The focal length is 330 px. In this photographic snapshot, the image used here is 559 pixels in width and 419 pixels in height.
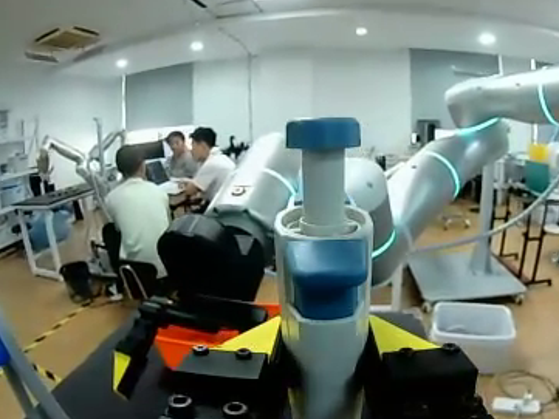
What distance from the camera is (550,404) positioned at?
2.985 feet

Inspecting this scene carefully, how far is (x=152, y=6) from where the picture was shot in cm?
281.2

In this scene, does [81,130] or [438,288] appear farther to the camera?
[81,130]

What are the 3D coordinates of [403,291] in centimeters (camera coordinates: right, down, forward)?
(90.2, 61.8, 225.8)

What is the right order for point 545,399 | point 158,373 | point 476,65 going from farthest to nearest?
1. point 476,65
2. point 545,399
3. point 158,373

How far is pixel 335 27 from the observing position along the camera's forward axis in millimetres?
3732

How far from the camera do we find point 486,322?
56.48 inches

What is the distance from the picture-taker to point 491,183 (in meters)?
1.993

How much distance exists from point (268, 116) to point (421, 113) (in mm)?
2511

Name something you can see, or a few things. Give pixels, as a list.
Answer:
- pipette (325, 320)

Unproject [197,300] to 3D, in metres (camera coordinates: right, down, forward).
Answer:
(-0.076, 0.083, 0.288)

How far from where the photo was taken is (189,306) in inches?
11.31

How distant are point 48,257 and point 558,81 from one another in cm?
434.2

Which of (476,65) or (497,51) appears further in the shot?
(476,65)

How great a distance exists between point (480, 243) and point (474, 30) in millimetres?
3074

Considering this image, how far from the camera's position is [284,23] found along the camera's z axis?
11.931 feet

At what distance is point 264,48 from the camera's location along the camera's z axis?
15.709 feet

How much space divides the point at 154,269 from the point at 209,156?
1.123 m
